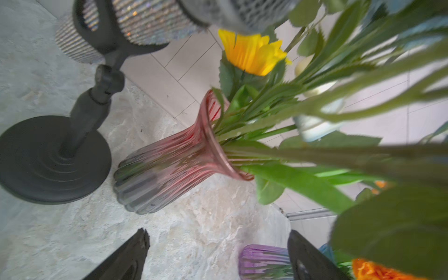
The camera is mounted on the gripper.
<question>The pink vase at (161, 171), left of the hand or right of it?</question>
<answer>left</answer>
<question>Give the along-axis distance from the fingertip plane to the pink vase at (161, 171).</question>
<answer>3.8 inches</answer>
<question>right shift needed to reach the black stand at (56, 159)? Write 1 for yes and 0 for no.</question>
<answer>0</answer>
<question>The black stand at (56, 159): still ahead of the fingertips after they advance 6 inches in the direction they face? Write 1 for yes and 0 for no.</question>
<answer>0</answer>
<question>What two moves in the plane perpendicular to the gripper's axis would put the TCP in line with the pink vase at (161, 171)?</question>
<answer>2.9 inches to the left and 1.2 inches down</answer>
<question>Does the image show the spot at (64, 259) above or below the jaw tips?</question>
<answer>below</answer>
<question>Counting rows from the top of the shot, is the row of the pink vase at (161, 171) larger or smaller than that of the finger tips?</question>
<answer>smaller</answer>
